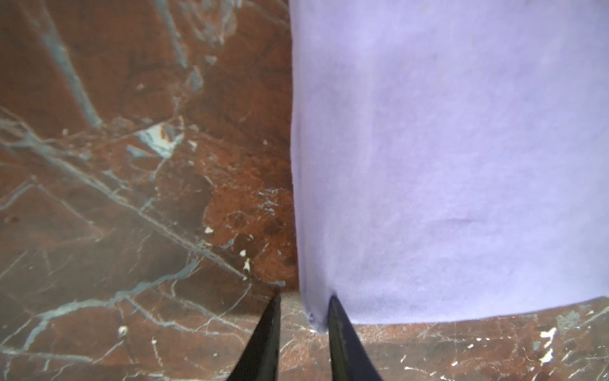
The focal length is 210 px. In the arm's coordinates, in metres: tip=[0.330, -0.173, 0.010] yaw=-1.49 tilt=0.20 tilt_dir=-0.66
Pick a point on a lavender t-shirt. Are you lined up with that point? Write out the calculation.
Lavender t-shirt: at (445, 164)
Going straight down, the gripper lands at: (300, 307)
Error right in the image ≈ 0.049 m
Error up in the image ≈ 0.062 m
Image right, in the arm's axes = (cos(yaw), sin(yaw)) = (cos(-1.49), sin(-1.49)) = (0.081, -0.997)
Image up, in the arm's axes = (-sin(yaw), cos(yaw)) = (0.997, 0.081)
Move = error right × image right + error up × image up = 0.049 × (0.081, -0.997) + 0.062 × (0.997, 0.081) = (0.066, -0.044) m
New position = tip + move = (0.330, -0.173) + (0.066, -0.044) = (0.396, -0.217) m
Length of the move = √(0.066² + (-0.044)²) = 0.079 m
Lined up (within 0.02 m)? 0.079 ≥ 0.02, so no
